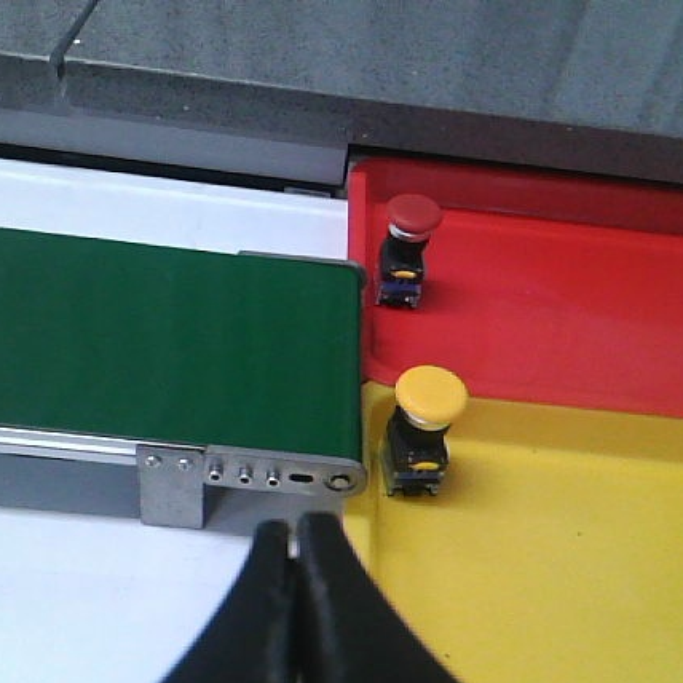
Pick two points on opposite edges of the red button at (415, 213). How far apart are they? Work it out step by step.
True size ~ 3.6 cm
Edges: (386, 209), (441, 218)
Apparent size = sqrt((441 - 386)**2 + (218 - 209)**2) = 56 px
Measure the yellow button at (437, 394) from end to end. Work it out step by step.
True size ~ 3.6 cm
Edges: (396, 394), (466, 394)
Apparent size = 466 - 396 = 70 px
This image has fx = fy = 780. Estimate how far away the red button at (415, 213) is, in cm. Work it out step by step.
Distance = focal length * true size / apparent size = 780 * 3.6 / 56 = 50.1 cm
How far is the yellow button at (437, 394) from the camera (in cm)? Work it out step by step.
Distance = focal length * true size / apparent size = 780 * 3.6 / 70 = 40.1 cm
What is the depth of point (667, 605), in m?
0.417
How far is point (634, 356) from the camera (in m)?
0.549
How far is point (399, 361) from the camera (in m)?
0.526
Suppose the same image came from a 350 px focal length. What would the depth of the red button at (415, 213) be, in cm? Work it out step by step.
Distance = focal length * true size / apparent size = 350 * 3.6 / 56 = 22.5 cm
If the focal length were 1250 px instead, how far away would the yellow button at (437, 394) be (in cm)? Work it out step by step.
Distance = focal length * true size / apparent size = 1250 * 3.6 / 70 = 64.3 cm
